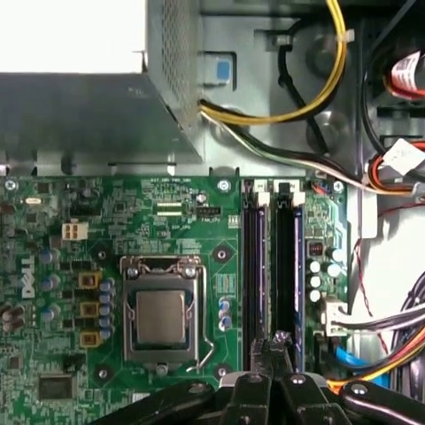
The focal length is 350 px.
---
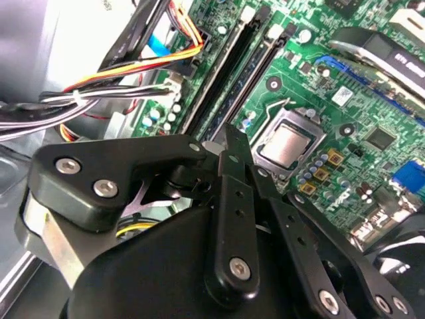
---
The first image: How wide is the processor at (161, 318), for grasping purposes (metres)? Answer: 0.029
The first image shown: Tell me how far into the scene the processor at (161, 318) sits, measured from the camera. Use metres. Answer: 0.215
